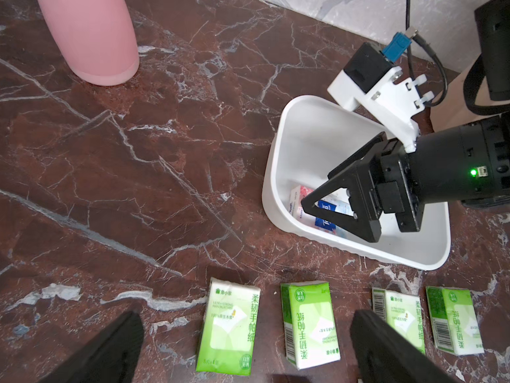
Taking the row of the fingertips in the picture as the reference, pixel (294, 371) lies below it.
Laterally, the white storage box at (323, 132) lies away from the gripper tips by 107 millimeters to the right.
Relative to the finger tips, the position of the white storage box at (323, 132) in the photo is higher.
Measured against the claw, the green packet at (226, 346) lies left.
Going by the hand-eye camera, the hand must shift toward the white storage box up.
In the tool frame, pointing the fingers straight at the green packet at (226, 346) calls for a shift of 18 millimeters to the left and 122 millimeters down.
